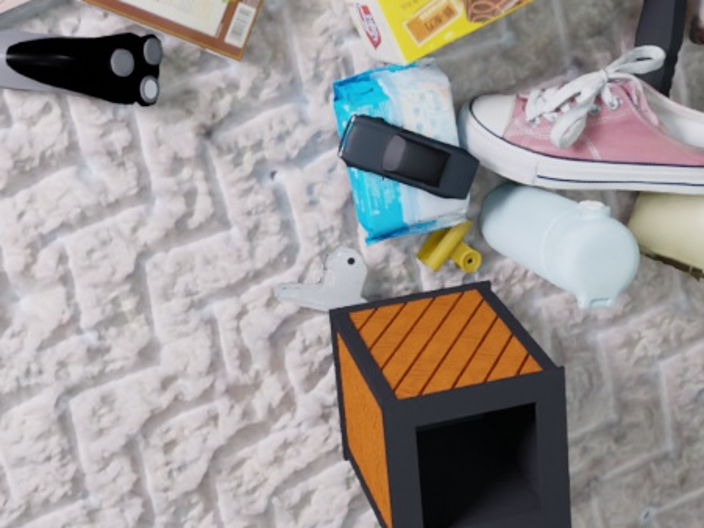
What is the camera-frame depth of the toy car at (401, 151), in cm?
112.2
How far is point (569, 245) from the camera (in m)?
1.103
